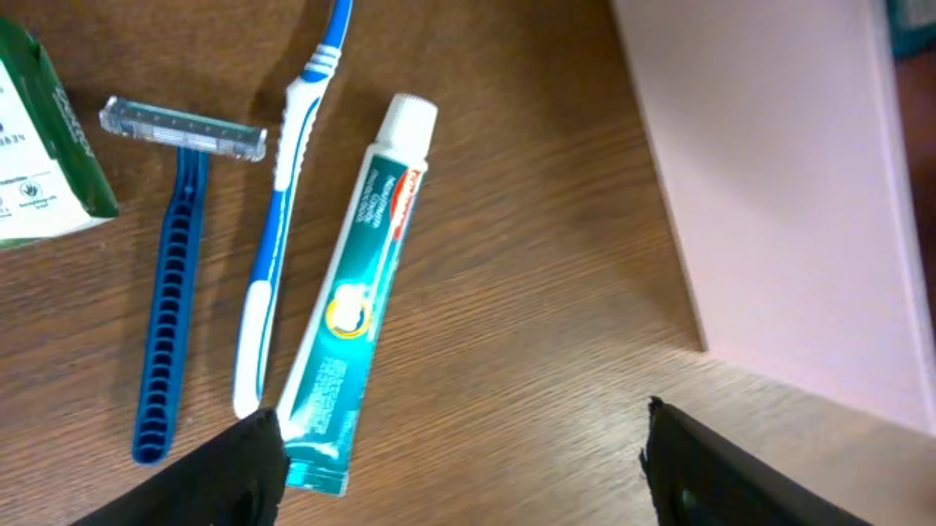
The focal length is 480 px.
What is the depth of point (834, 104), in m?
0.137
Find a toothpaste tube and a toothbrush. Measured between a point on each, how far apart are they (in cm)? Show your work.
Toothpaste tube: at (323, 392), depth ~ 16.2 cm
Toothbrush: at (307, 88), depth ~ 15.7 cm
Difference in the image plane ~ 10.2 cm
Depth difference = 16.2 - 15.7 = 0.5 cm
Straight-line distance = sqrt(difference in the image plane**2 + depth difference**2) = sqrt(10.2**2 + 0.5**2) = 10.2 cm
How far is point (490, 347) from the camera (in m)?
0.200
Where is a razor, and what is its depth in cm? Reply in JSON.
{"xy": [202, 136], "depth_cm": 14.1}
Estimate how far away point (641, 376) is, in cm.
22.6
